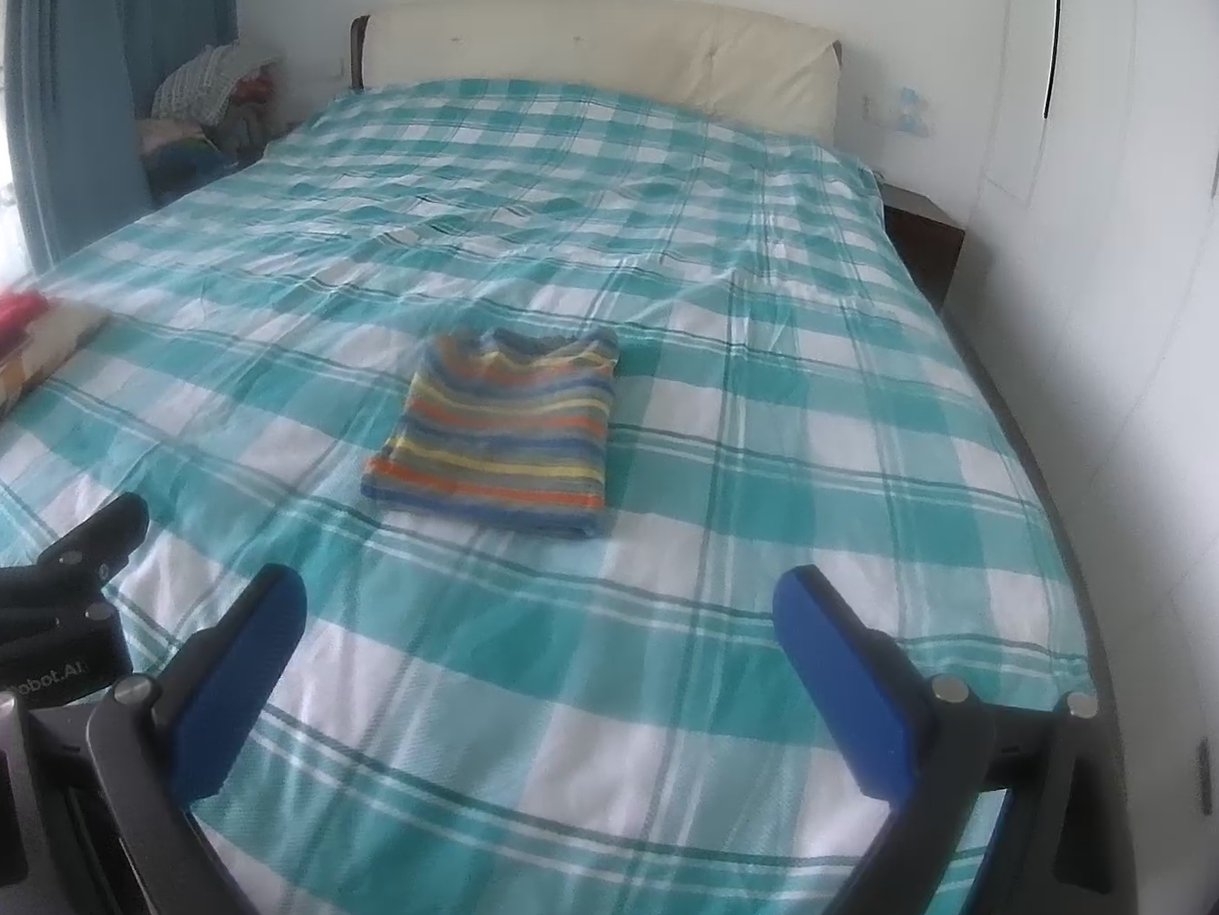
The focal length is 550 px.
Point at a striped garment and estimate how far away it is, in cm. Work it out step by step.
Location: (501, 434)
Endpoints: (403, 414), (607, 433)
Size in the image = √((607 − 403)² + (433 − 414)²) = 205 px
Real size ≈ 17.4 cm
Distance from the camera = focal length × real size ÷ size in the image = 550 × 17.4 ÷ 205 = 46.7 cm
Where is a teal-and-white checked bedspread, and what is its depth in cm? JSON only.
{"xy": [526, 747], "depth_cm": 27.4}
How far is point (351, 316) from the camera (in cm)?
65.2
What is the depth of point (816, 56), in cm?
123.2
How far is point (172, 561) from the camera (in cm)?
36.1
